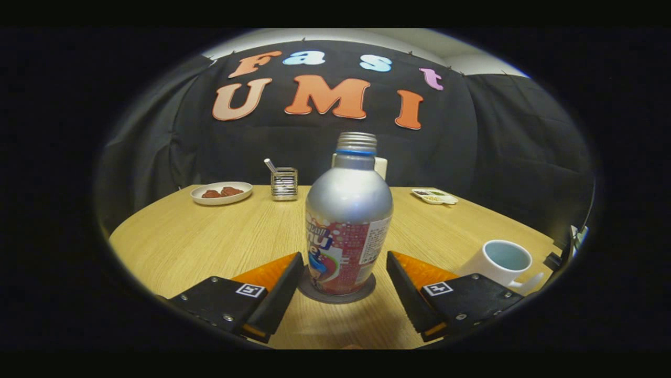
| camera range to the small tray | 57 centimetres |
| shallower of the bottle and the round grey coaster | The bottle |
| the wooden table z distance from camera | 21 centimetres |
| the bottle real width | 5 centimetres |
